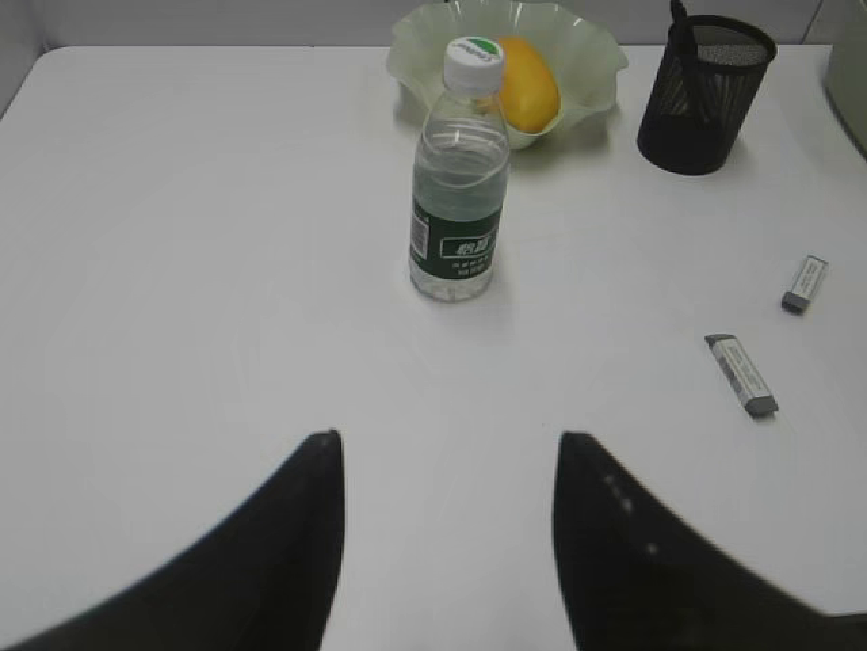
Prompt: How wide does the hand have to open to take the bottle located at <462, 152>? Reply in plain English.
Response: Probably around 55 millimeters.

